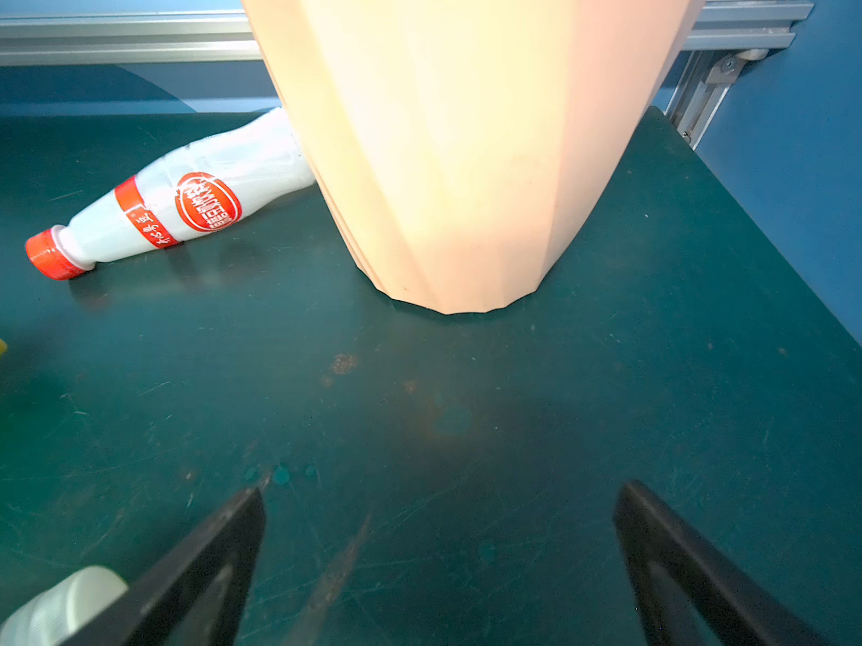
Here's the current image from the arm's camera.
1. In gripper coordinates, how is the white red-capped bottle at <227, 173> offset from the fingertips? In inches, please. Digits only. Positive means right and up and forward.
[-5.2, 1.8, 7.6]
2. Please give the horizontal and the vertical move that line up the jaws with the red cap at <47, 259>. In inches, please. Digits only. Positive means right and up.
[-9.6, 0.1]
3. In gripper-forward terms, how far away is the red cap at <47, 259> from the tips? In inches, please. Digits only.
6.3
